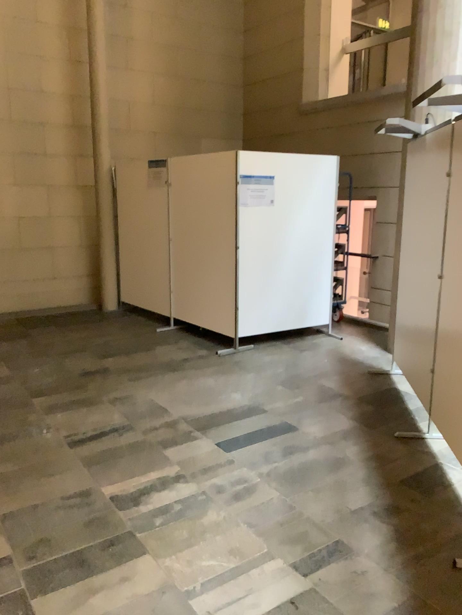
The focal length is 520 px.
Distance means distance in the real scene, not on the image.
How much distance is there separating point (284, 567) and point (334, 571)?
8.1 inches

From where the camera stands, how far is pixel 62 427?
11.1 feet

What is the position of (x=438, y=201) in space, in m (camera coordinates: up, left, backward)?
(0.66, -1.31, -3.29)

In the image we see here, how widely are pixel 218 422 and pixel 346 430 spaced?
2.79 feet

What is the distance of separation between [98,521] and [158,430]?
3.18ft

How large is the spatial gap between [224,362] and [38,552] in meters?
2.64

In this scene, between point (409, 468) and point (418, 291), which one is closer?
point (409, 468)

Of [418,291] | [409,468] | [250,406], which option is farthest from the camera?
[250,406]

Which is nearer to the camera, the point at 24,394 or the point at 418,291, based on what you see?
the point at 418,291

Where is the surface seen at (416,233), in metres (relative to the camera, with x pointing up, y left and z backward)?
(0.50, -1.26, -3.54)

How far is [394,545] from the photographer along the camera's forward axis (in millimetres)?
2285

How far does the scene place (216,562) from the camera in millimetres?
2178

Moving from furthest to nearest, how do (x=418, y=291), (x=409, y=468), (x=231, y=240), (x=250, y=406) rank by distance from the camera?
(x=231, y=240) → (x=250, y=406) → (x=418, y=291) → (x=409, y=468)

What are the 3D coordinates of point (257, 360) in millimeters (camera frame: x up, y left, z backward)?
(-510, -238, -4805)

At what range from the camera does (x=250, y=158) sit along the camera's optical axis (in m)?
4.94

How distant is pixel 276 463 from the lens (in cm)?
297

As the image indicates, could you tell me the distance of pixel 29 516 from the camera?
2475 millimetres

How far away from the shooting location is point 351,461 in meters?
3.00

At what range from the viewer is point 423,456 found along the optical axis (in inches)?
121

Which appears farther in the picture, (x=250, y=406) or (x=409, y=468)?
(x=250, y=406)

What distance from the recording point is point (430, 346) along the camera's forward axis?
333cm

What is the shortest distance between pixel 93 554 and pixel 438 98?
8.84 feet

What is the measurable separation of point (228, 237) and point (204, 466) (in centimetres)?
255
